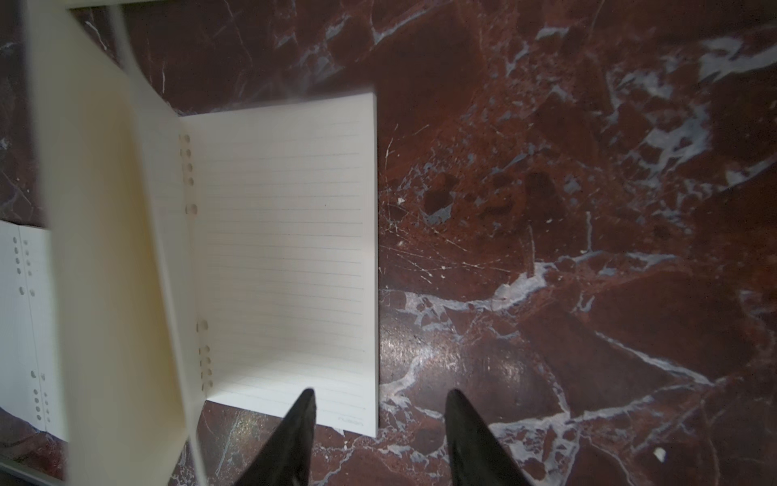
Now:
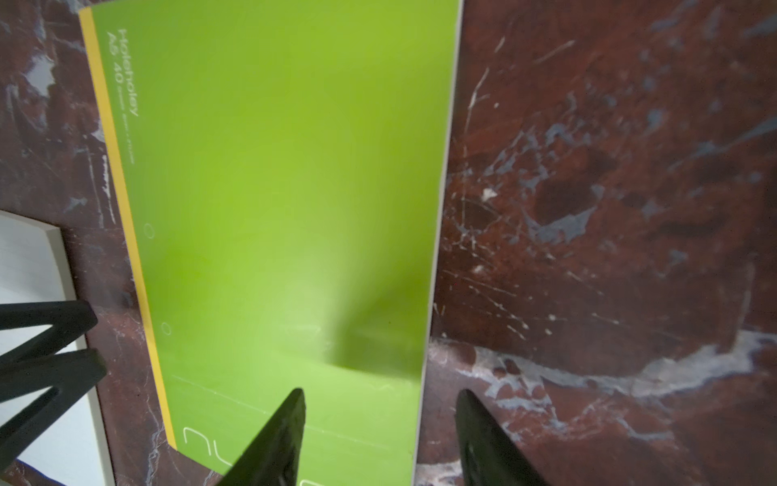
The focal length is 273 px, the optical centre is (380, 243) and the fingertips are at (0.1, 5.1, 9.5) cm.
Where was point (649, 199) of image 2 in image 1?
[477, 197]
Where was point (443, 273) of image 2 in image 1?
[382, 247]
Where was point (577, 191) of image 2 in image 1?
[443, 195]
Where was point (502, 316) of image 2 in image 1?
[417, 270]
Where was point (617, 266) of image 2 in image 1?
[470, 233]
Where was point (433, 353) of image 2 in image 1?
[382, 300]
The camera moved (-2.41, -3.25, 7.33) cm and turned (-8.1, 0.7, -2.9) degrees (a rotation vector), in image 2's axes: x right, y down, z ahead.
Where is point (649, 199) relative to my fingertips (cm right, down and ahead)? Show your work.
In image 1: (477, 197)
Lens distortion: small
With the camera's turn undone = (477, 197) rotated by (8.1, -0.7, 2.9) degrees = (480, 161)
Parallax in x = 480 − 649 = -169 px
Pixels from centre = 480 − 380 = 100 px
Depth = (focal length × move right − pixels from centre × move ahead) / parallax = (273 × (-2.41) − 100 × 7.33) / (-169) = (-657.93 − 733) / (-169) = -1390.93 / (-169) = 8.2 cm
Right of the camera = (x − centre x) × depth / focal length = (649 − 380) × 8.2 / 273 = 8.1 cm
Down from the camera = (y − centre y) × depth / focal length = (199 − 243) × 8.2 / 273 = -1.3 cm
Offset = (right, down, depth) − fingertips = (8.1, -1.3, 8.2) − (0.1, 5.1, 9.5) = (8.0, -6.4, -1.3) cm
Between the fingers? no
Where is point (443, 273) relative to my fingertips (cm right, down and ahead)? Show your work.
In image 1: (382, 247)
Lens distortion: small
With the camera's turn undone = (382, 247) rotated by (8.1, -0.7, 2.9) degrees = (379, 208)
Parallax in y = 208 − 273 = -65 px
Pixels from centre = 208 − 243 = -35 px
Depth = (focal length × move down − pixels from centre × move ahead) / parallax = (273 × (-3.25) − (-35) × 7.33) / (-65) = (-887.25 − (-256.55)) / (-65) = -630.7 / (-65) = 9.7 cm
Right of the camera = (x − centre x) × depth / focal length = (443 − 380) × 9.7 / 273 = 2.2 cm
Down from the camera = (y − centre y) × depth / focal length = (273 − 243) × 9.7 / 273 = 1.1 cm
Offset = (right, down, depth) − fingertips = (2.2, 1.1, 9.7) − (0.1, 5.1, 9.5) = (2.1, -4.0, 0.2) cm
Between the fingers? no
